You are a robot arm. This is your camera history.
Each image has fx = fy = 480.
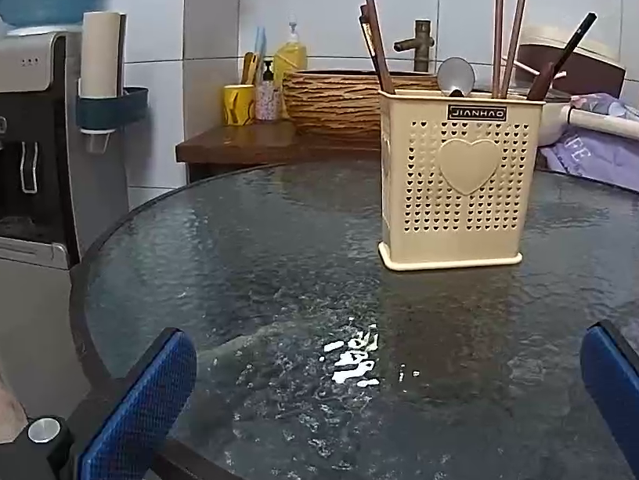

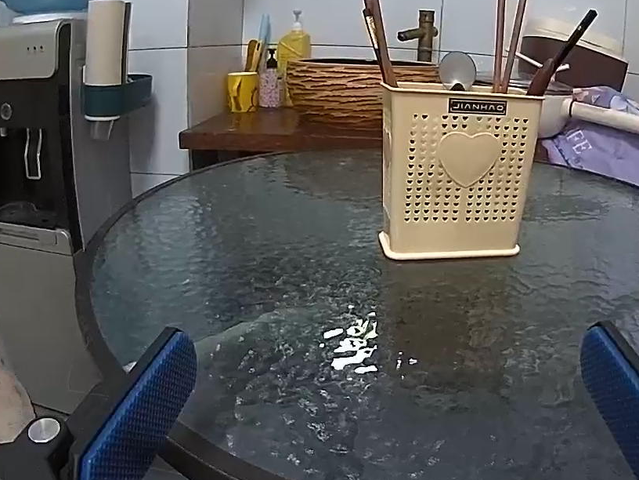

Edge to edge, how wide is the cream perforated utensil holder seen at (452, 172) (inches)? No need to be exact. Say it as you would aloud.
Five inches

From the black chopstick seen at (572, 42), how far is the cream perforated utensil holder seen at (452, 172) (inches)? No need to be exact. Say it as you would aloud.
Six inches

